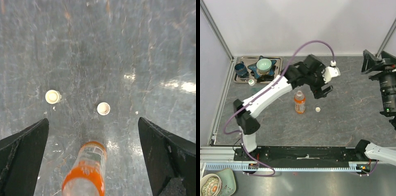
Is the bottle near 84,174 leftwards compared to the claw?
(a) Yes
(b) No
(a)
